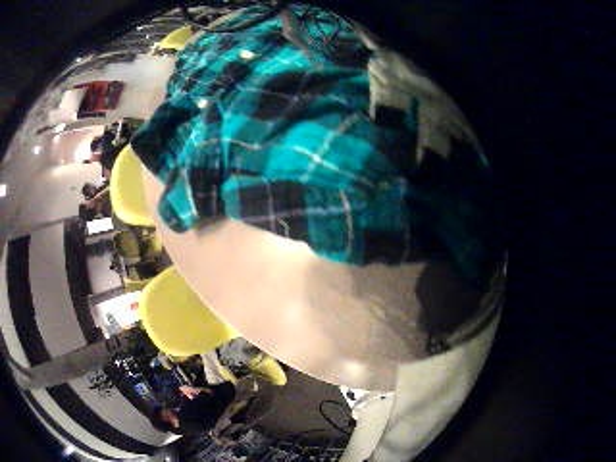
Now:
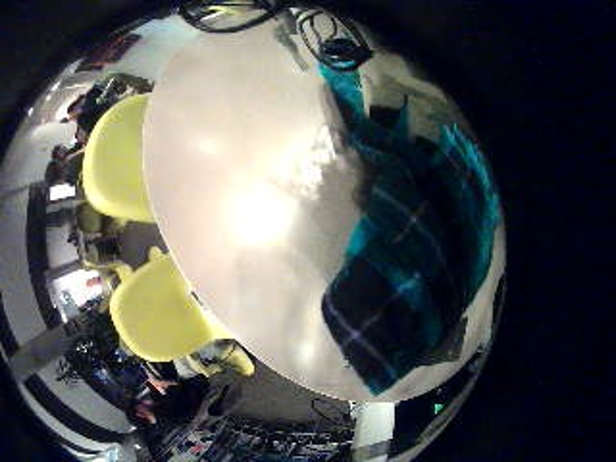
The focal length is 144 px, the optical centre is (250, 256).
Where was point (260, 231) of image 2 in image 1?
hidden
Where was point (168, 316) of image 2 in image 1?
[190, 314]
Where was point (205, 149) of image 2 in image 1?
hidden
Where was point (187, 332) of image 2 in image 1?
[208, 329]
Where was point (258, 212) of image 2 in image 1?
hidden
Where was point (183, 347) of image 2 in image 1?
[203, 343]
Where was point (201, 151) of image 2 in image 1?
hidden
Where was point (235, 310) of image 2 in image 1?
[183, 253]
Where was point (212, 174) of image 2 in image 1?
hidden
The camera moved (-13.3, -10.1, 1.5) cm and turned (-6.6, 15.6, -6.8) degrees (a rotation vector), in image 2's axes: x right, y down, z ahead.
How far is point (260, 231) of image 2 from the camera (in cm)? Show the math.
Match in image 1: hidden, so can't triangulate
Depth by eye ≈ 11.7 cm
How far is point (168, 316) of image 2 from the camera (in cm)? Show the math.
Match in image 1: (190, 314)
Lens distortion: too large to triangulate
Depth by eye ≈ 57.7 cm
